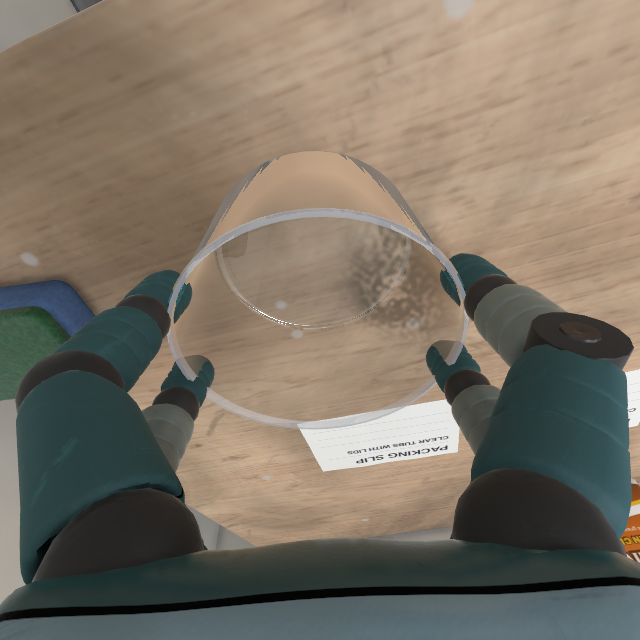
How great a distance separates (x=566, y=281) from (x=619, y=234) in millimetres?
35

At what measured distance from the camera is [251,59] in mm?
128

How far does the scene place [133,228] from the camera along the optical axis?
0.172 m

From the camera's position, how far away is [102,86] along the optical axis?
0.132m

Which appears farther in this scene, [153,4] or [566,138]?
[566,138]

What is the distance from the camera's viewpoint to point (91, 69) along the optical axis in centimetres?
12.8

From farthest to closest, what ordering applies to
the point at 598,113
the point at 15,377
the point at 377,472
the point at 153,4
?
the point at 377,472 → the point at 15,377 → the point at 598,113 → the point at 153,4

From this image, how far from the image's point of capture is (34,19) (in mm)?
516

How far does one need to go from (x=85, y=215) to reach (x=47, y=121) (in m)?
0.041

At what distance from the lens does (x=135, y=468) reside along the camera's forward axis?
48 millimetres

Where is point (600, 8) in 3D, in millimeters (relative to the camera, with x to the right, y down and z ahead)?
(104, -115, 122)

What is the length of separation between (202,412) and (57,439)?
251 mm

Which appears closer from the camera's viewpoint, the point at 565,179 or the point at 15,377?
the point at 565,179

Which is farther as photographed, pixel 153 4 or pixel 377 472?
pixel 377 472

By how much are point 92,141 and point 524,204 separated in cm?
20.8

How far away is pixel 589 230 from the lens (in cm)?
18.3

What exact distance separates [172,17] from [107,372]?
0.424ft

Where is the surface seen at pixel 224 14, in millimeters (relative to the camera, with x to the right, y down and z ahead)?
(-34, -110, 119)

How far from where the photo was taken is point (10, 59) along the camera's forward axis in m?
0.125

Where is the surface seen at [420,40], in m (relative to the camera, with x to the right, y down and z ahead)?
(0.038, -0.107, 0.126)

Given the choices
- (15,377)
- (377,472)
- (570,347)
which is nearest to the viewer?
(570,347)

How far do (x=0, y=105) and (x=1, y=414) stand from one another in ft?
1.119

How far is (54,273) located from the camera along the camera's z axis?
0.188 m
